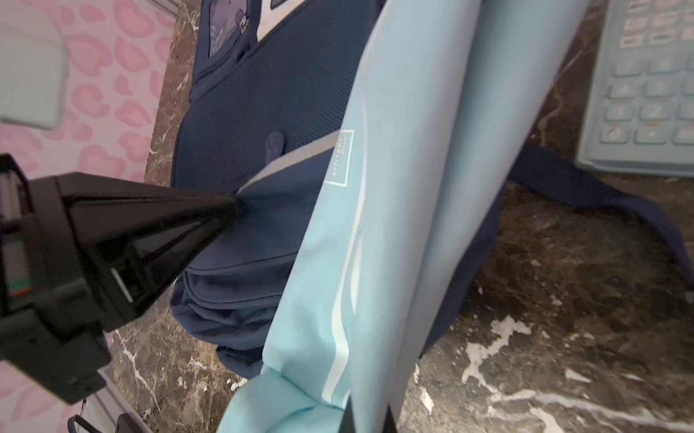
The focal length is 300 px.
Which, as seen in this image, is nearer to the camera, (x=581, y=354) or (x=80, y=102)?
(x=581, y=354)

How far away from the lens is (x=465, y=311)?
0.613 feet

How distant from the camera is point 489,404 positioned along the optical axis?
170 mm

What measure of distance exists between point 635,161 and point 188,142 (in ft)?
1.064

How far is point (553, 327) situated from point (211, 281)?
222 mm

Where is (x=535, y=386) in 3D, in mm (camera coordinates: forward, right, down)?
(158, 103, 87)

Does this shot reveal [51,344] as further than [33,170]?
No

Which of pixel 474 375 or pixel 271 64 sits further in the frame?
pixel 271 64

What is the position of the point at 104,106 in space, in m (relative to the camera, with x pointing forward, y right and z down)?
(0.642, -0.493, -0.212)

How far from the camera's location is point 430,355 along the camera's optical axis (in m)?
0.197

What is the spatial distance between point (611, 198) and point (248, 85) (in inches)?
9.67

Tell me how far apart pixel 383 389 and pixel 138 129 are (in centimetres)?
79.8

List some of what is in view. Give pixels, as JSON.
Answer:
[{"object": "pouch", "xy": [401, 180]}]

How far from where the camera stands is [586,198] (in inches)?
5.99

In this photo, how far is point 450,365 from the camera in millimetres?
188

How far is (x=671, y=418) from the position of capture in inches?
4.87

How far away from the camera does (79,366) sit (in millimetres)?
135

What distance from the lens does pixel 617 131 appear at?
0.138 meters
